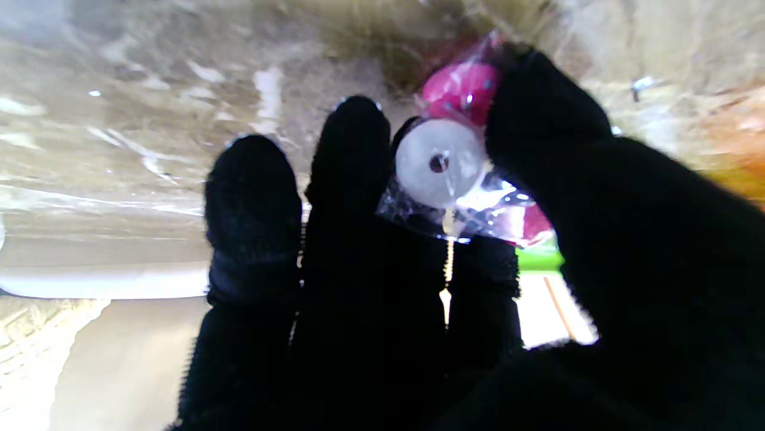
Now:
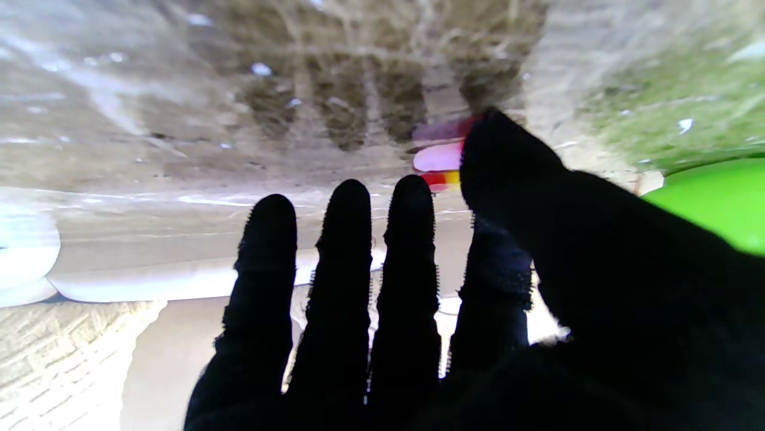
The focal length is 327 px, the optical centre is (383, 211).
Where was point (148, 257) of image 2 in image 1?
[96, 257]
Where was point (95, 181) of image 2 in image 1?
[98, 194]
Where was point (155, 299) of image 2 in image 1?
[98, 297]
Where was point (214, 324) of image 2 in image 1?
[156, 324]
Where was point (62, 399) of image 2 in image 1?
out of view
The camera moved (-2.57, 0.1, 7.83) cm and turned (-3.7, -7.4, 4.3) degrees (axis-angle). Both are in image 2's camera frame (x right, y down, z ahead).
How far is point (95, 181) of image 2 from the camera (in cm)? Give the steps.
Match in image 1: (98, 194)
Lens distortion: small
Corrected for the turn = (98, 194) rotated by (3.7, 7.4, -4.3) degrees = (163, 193)
Disparity in x = 163 − 95 = 68 px
Pixels from centre = 163 − 383 = -220 px
Depth = (focal length × move right − pixels from centre × move ahead) ÷ disparity = (327 × (-2.57) − (-220) × 7.83) ÷ 68 = (-840.39 − (-1722.6)) ÷ 68 = 882.21 ÷ 68 = 13.0 cm
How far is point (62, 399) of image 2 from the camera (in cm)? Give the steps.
Match in image 1: out of view, so can't triangulate
Estimated depth ≈ 37.7 cm
